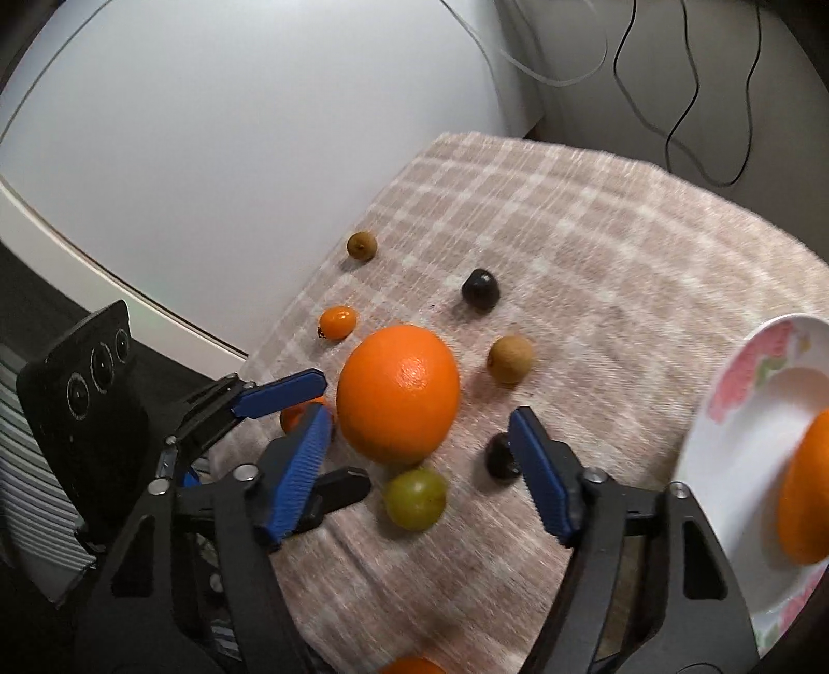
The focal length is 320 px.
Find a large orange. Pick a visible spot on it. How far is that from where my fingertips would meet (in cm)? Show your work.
Where the fingertips would meet: pixel (419, 415), depth ≈ 12.9 cm
Large orange: pixel (398, 389), depth ≈ 14.4 cm
Ahead = object depth − fingertip depth = 14.4 − 12.9 = 1.5 cm
Right of the fingertips ≈ -0.9 cm
Down from the fingertips ≈ -0.8 cm
Total distance = √(ahead² + right² + down²) = √(1.5² + (-0.9)² + (-0.8)²) = 1.9 cm
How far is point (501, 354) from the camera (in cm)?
16.0
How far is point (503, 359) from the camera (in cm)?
15.9
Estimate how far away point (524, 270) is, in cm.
20.0
